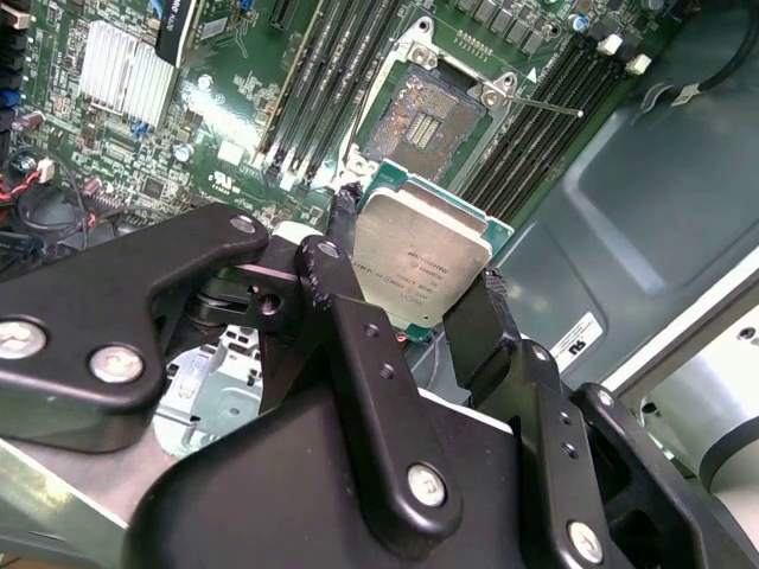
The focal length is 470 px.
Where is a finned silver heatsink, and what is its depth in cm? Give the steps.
Pixel: (125, 80)
Edge pixels: (112, 112), (137, 39)
Size in the image = √((137 − 112)² + (112 − 39)²) = 77 px
Physical size ≈ 4.4 cm
Distance from the camera = focal length × physical size ÷ size in the image = 470 × 4.4 ÷ 77 = 26.9 cm
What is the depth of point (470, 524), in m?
0.071
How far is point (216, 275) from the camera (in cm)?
10.0
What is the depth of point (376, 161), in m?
0.283
